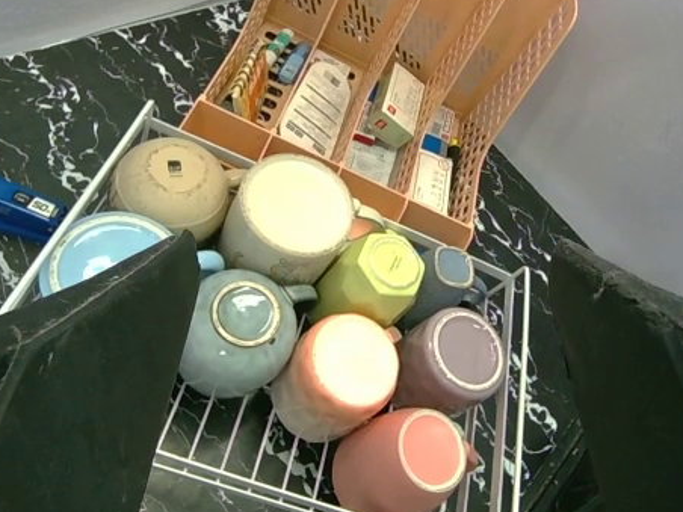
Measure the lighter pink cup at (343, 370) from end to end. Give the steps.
Physical span ≈ 11.5 cm
Endpoints: (299, 437), (375, 323)
Apparent span = √((375 − 299)² + (437 − 323)²) = 137 px
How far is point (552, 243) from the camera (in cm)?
83.5
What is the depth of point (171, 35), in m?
0.759
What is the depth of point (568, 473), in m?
0.638
